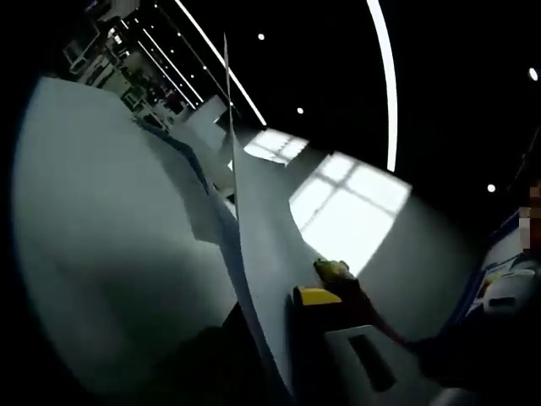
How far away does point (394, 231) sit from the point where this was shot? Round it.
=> about 2.34 m
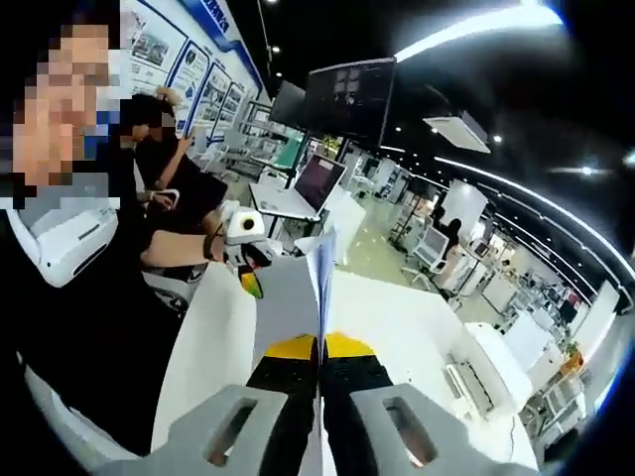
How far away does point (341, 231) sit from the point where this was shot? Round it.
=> about 2.32 m
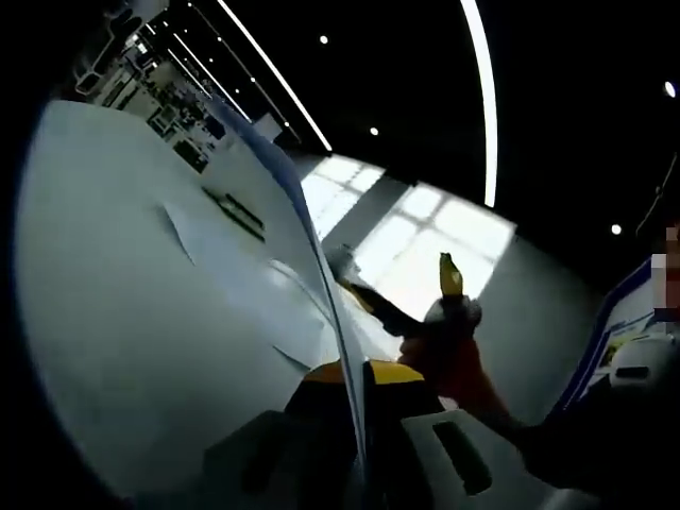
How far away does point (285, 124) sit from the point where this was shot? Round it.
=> about 4.87 m
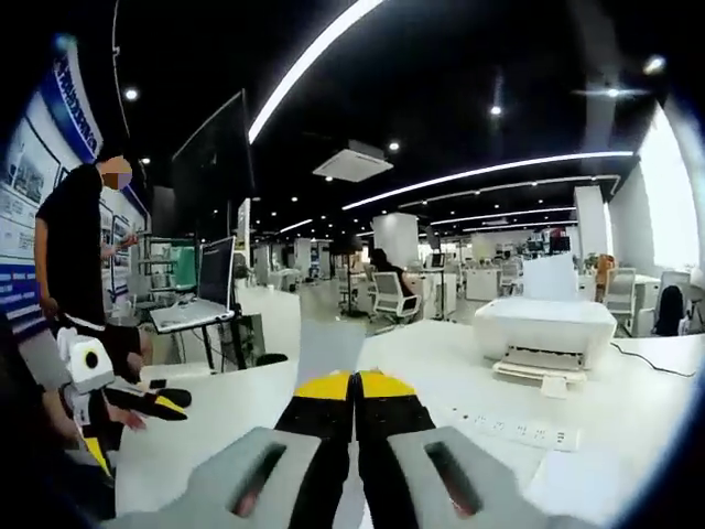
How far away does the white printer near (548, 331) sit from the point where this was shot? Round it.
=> about 0.41 m
